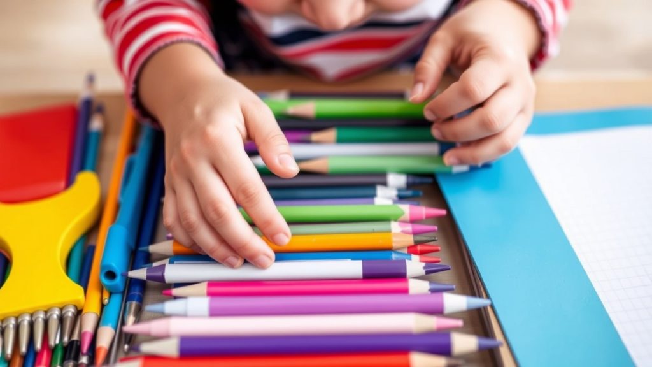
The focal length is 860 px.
closest to lens, the purple colored pencil at x=321, y=343 or the green colored pencil at x=353, y=214: the purple colored pencil
the purple colored pencil at x=321, y=343 overall length: 0.177 metres
the orange colored pencil at x=318, y=242 distance from lens: 0.468 metres
